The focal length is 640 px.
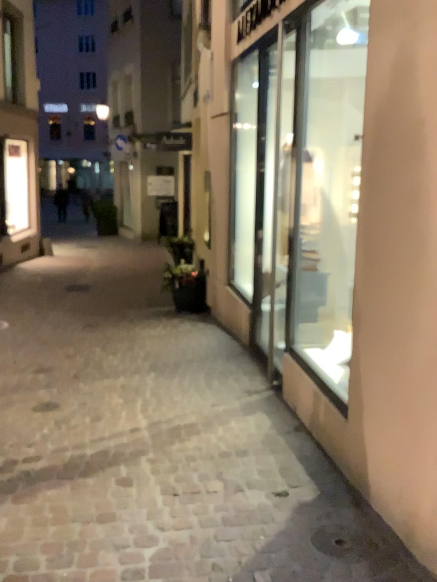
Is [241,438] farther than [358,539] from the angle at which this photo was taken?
Yes

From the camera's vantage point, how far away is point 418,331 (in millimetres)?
2410

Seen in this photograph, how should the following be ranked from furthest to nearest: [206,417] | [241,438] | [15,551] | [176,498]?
[206,417] > [241,438] > [176,498] > [15,551]

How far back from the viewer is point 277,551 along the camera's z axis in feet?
8.15

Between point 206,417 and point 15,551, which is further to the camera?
point 206,417

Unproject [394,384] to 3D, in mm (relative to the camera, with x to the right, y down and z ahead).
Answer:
(718, 384, 2629)

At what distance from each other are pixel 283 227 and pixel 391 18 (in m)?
1.81

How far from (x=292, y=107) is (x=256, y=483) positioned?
2335 millimetres

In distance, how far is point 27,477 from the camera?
10.2ft

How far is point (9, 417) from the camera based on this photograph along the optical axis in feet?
12.9

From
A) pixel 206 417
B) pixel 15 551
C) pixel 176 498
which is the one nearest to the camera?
pixel 15 551

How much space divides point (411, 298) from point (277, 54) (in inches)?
89.4

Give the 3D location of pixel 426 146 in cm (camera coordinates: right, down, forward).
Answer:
(75, -52, 228)

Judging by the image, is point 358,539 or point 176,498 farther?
point 176,498

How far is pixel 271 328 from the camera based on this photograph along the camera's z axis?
4425mm

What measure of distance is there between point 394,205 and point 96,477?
1.88m

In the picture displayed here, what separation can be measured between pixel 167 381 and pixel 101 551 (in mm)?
2134

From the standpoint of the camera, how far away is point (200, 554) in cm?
247

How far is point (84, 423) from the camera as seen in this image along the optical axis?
383 cm

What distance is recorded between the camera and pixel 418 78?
234 centimetres

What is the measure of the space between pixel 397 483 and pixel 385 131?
4.71 ft

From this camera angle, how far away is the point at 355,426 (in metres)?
3.02

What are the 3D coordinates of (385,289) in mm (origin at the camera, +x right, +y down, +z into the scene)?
(704, -6, 2701)
